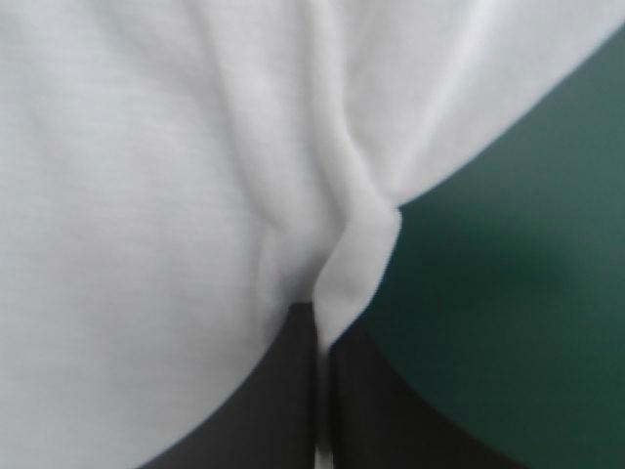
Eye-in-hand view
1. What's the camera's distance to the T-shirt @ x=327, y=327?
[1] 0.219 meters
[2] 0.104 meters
2
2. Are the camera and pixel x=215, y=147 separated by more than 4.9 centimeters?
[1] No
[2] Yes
2
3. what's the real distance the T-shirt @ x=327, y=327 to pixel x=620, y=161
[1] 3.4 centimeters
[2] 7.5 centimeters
2
